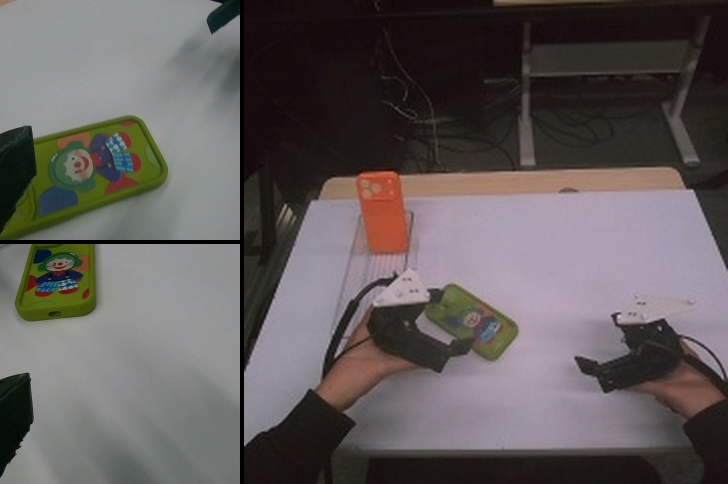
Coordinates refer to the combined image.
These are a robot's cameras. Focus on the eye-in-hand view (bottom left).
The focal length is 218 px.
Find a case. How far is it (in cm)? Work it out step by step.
Pixel: (56, 278)
Endpoints: (21, 282), (94, 282)
Size in pixels = 94 − 21 = 73 px
Real size ≈ 7.5 cm
Distance = focal length × real size ÷ size in pixels = 218 × 7.5 ÷ 73 = 22.4 cm
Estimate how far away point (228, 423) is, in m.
0.139
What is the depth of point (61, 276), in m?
0.222
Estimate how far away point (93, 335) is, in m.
0.190
